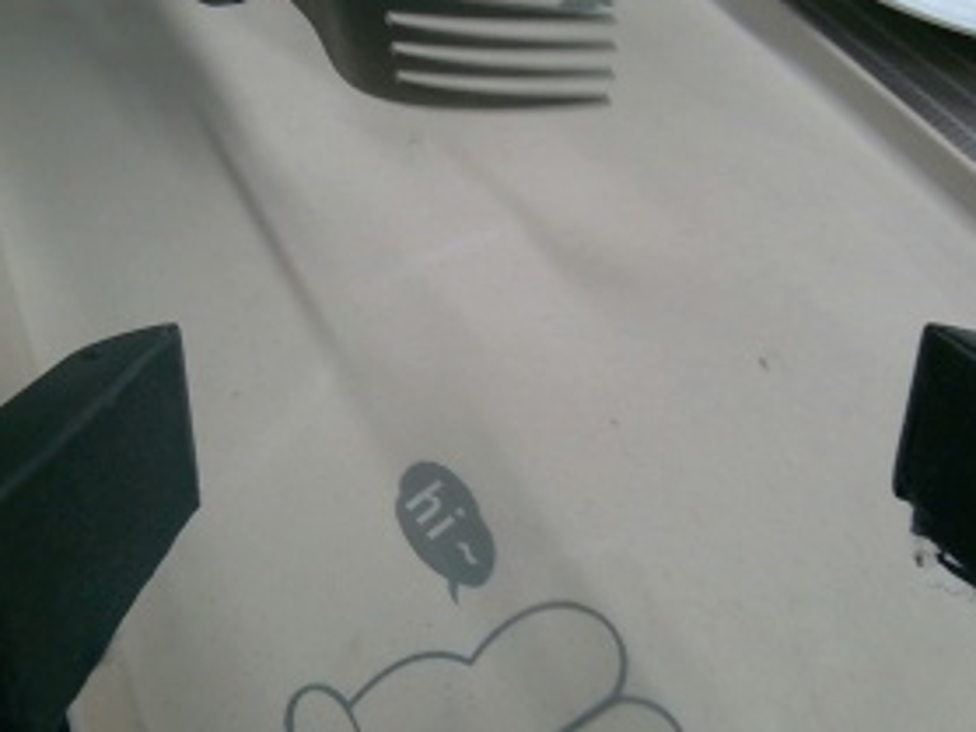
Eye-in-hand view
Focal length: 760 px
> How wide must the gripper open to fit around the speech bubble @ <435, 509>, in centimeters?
1.8 centimeters
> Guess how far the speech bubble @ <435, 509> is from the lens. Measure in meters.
0.182 meters from the camera.
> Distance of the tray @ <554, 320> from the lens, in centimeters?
The camera is 20.8 centimeters from the tray @ <554, 320>.
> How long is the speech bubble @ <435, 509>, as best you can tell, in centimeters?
Estimated 3.1 centimeters.
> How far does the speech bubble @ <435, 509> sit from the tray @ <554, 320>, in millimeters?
About 61 millimeters apart.
